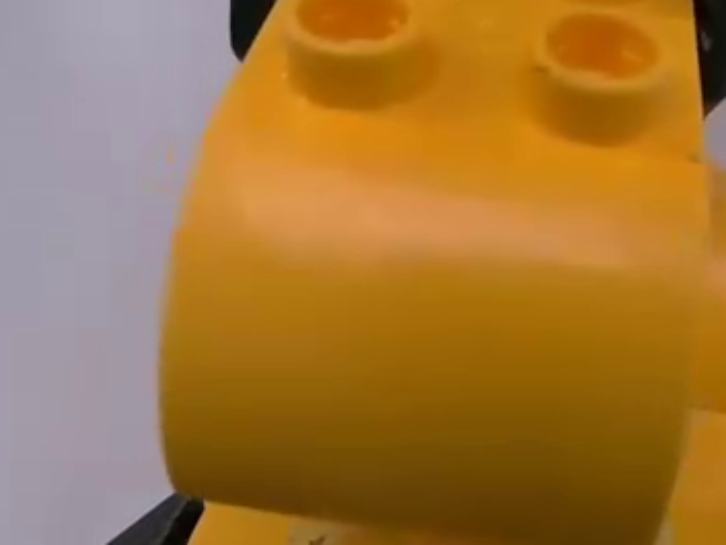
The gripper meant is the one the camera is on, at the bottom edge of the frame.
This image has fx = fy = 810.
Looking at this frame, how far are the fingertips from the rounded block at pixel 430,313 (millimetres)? 54
